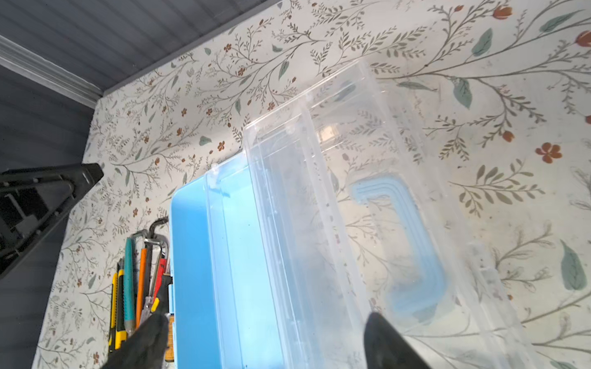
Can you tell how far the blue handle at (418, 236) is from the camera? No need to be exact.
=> roughly 30 cm
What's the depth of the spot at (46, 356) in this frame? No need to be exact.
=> roughly 55 cm
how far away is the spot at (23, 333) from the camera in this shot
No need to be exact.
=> roughly 59 cm
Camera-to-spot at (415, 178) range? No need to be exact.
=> roughly 31 cm
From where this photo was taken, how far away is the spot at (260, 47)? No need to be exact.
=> roughly 47 cm
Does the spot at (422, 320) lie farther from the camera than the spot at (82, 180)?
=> yes
